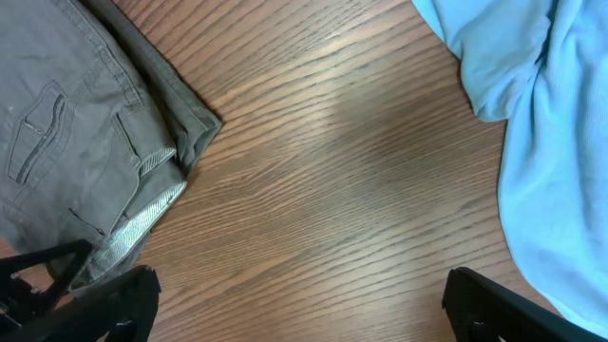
How far is point x=243, y=97 from me, looking through this camera, in centimeters? Answer in JSON. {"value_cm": 26.5}
What's the camera's distance to point x=93, y=75, in centimeters? Answer in JSON. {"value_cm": 29.1}
Point x=275, y=116: more than 55 cm from the lens or not? Answer in JSON. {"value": false}
Camera distance of point x=517, y=82, in centimeters? Answer in JSON. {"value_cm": 19.0}
Quick one: depth of point x=294, y=220, in centimeters? Answer in JSON. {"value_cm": 29.3}
For this image, determine the depth of point x=148, y=275. [centimeters] Answer in JSON. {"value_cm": 9.0}
Give me the depth of point x=319, y=293. [centimeters] Answer in JSON. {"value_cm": 31.4}
How far are point x=294, y=220 and point x=275, y=116 from each other, in centimeters? Answer in JSON. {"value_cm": 10.0}
